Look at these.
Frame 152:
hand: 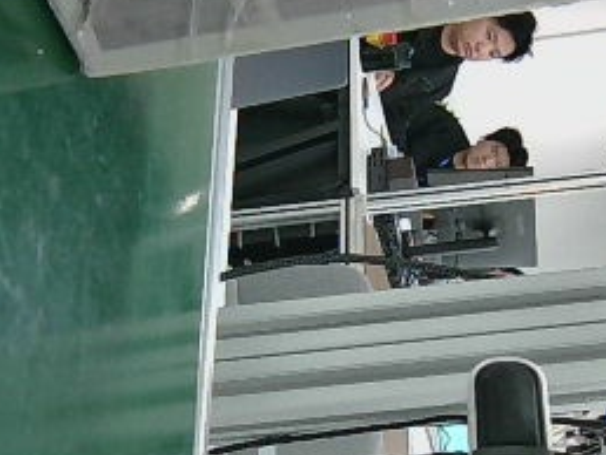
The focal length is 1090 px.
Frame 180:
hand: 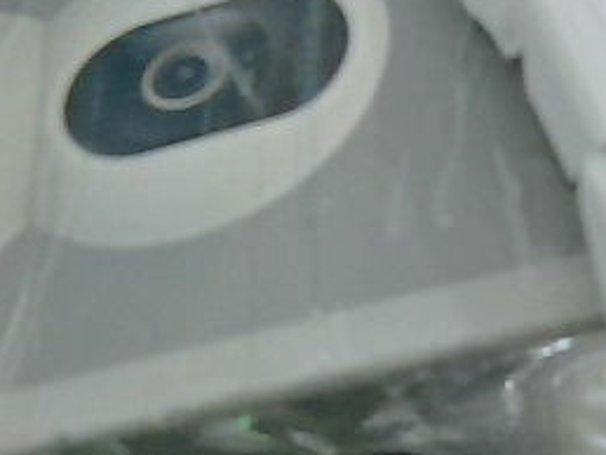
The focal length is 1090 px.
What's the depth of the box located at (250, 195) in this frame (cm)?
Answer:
10
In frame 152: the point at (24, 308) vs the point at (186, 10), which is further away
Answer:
point at (186, 10)
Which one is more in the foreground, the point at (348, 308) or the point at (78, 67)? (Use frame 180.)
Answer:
point at (348, 308)
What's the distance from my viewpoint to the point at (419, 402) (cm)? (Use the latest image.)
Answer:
9
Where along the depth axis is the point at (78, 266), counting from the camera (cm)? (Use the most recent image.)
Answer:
11
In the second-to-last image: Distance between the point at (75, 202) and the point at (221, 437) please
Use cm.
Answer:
26
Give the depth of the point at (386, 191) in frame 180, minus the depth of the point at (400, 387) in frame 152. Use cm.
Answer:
-39
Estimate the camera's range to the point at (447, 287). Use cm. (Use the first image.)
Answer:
50
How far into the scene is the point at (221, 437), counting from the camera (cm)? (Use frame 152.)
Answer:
51
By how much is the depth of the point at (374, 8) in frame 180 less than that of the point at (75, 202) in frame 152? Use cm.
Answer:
16
